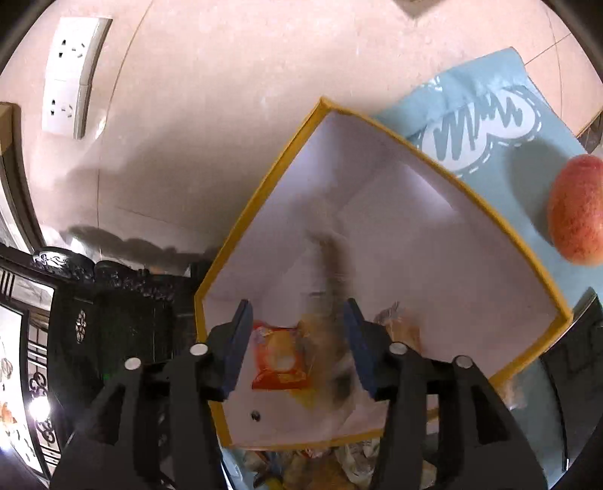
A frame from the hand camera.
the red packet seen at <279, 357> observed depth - 22.5 cm
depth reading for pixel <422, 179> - 20.7 cm
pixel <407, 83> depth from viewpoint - 20.0 cm
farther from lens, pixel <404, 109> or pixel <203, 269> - Pixel <203, 269>
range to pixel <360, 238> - 25.4 cm
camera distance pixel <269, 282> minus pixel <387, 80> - 14.2 cm
